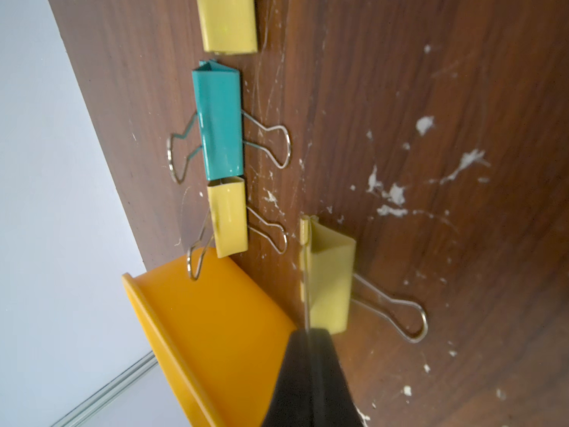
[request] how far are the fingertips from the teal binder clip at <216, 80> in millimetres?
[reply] 111 millimetres
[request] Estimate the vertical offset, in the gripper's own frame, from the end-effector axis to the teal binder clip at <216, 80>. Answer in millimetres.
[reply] 81 millimetres up
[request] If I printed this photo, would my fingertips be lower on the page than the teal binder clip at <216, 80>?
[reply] yes
